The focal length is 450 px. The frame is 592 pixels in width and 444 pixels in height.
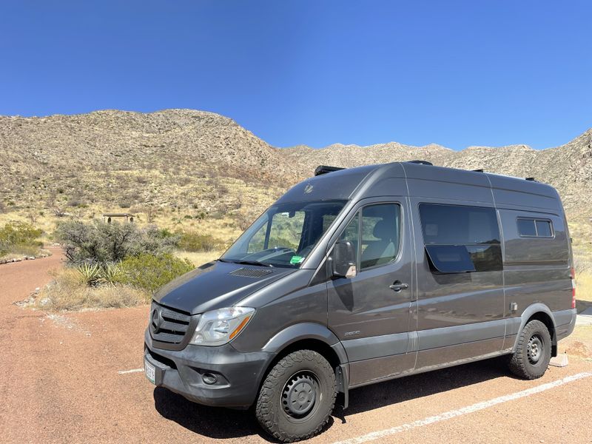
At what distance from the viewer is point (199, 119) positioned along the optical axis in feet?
242

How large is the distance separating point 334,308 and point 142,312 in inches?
259

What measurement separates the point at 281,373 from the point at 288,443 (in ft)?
2.28

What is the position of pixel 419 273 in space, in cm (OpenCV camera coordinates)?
(136, 57, 494)

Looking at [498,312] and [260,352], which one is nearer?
[260,352]

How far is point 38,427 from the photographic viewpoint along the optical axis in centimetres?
431

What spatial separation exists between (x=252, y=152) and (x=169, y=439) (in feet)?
228

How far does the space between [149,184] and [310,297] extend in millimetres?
46647

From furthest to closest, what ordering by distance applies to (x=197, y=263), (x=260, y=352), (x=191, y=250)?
1. (x=191, y=250)
2. (x=197, y=263)
3. (x=260, y=352)

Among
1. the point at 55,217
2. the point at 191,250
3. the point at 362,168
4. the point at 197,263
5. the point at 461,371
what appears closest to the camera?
the point at 362,168

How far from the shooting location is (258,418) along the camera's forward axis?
396 centimetres

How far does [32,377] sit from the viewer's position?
5.67m

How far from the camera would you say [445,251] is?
5258 millimetres

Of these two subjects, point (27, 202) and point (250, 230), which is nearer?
point (250, 230)

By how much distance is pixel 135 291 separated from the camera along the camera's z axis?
35.5ft

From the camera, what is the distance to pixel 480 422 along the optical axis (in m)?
4.64

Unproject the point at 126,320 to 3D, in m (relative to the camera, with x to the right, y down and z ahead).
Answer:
(-3.38, 1.96, 8.98)

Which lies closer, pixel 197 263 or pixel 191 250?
pixel 197 263

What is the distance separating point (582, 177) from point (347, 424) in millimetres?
57795

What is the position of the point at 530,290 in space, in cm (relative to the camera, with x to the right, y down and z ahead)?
(320, 93, 612)

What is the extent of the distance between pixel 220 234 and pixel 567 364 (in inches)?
1012

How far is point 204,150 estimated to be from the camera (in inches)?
2532

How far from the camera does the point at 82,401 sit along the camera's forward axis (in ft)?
16.2
